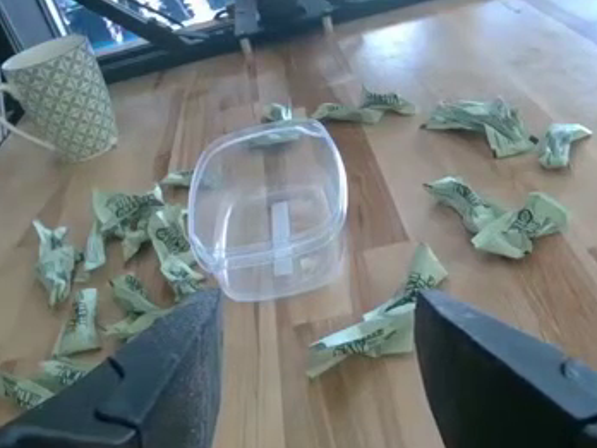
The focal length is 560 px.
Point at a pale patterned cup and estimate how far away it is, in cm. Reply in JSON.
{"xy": [67, 96], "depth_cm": 50.7}
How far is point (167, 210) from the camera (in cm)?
41.6
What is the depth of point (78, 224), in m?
0.452
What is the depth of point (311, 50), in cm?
64.3
